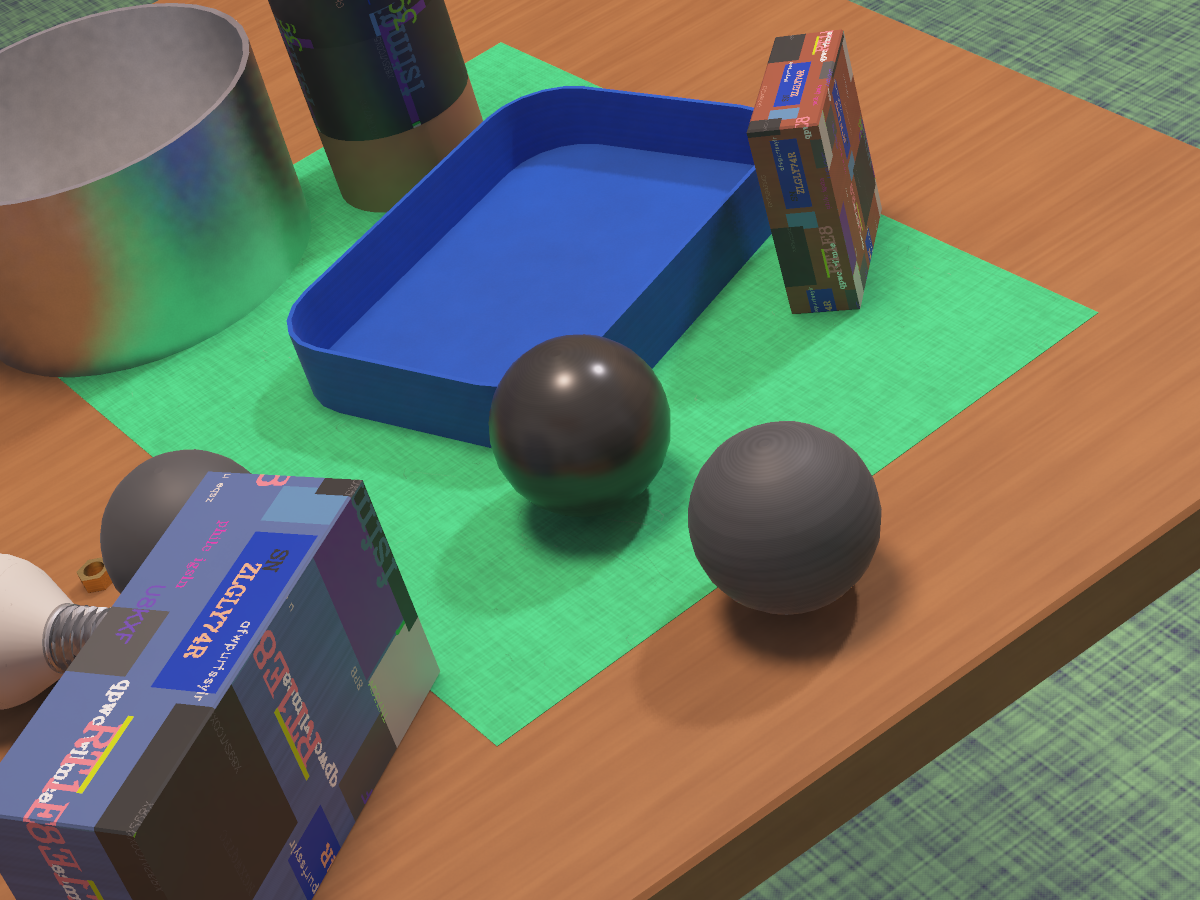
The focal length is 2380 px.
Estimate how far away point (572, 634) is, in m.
0.855
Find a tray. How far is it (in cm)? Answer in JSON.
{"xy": [534, 253], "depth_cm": 105.4}
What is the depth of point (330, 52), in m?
1.069
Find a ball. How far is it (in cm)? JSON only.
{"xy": [784, 517], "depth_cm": 79.0}
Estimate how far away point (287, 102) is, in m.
1.235
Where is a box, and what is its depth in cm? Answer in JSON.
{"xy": [815, 172], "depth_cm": 92.6}
